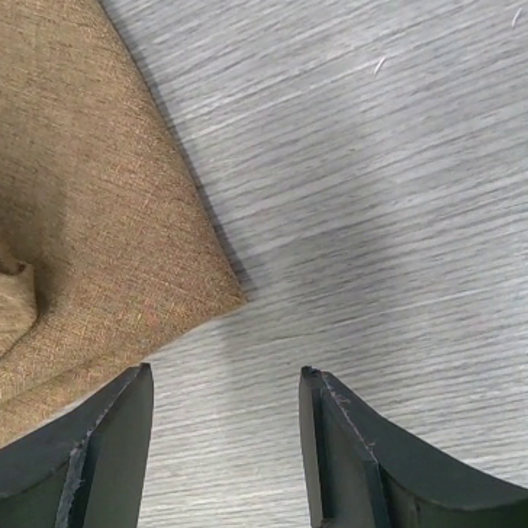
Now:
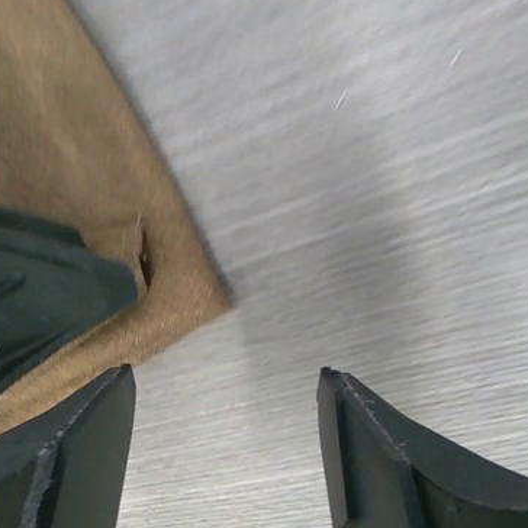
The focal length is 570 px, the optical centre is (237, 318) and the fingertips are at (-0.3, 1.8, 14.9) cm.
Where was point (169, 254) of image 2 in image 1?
[176, 236]
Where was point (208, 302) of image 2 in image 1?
[220, 293]
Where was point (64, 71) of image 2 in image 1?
[59, 24]
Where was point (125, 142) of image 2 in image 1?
[127, 108]
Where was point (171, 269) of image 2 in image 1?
[178, 253]
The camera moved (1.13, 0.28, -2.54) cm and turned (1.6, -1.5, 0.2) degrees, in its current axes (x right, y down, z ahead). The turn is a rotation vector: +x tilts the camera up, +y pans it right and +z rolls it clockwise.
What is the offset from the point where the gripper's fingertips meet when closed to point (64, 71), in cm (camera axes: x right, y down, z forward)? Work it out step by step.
Match in image 1: (59, 24)
Lens distortion: small, but the point shifts too little to triangulate reliably
Depth by eye ≈ 22.0 cm
Right of the camera = (x - centre x) · depth / focal length = (64 - 237) · 22.0 / 570 = -6.7 cm
Down from the camera = (y - centre y) · depth / focal length = (71 - 318) · 22.0 / 570 = -9.5 cm
Offset = (right, down, depth) - fingertips = (-6.7, -9.5, 22.0) - (-0.3, 1.8, 14.9) = (-6.4, -11.3, 7.1) cm
Between the fingers? no
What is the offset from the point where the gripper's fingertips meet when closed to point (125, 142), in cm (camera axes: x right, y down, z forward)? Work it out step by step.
Match in image 1: (127, 108)
Lens distortion: small
With the camera's turn undone = (127, 108) rotated by (-1.6, 1.5, -0.2) degrees = (143, 127)
Shift in x = 143 - 125 = 18 px
Pixels from centre = 143 - 237 = -94 px
Depth = (focal length · move right - pixels from centre · move ahead) / shift = (570 · 1.13 - (-94) · (-2.54)) / 18 = (644.1 - 238.76) / 18 = 405.34 / 18 = 22.5 cm
Right of the camera = (x - centre x) · depth / focal length = (125 - 237) · 22.5 / 570 = -4.4 cm
Down from the camera = (y - centre y) · depth / focal length = (142 - 318) · 22.5 / 570 = -6.9 cm
Offset = (right, down, depth) - fingertips = (-4.4, -6.9, 22.5) - (-0.3, 1.8, 14.9) = (-4.1, -8.7, 7.6) cm
Between the fingers? no
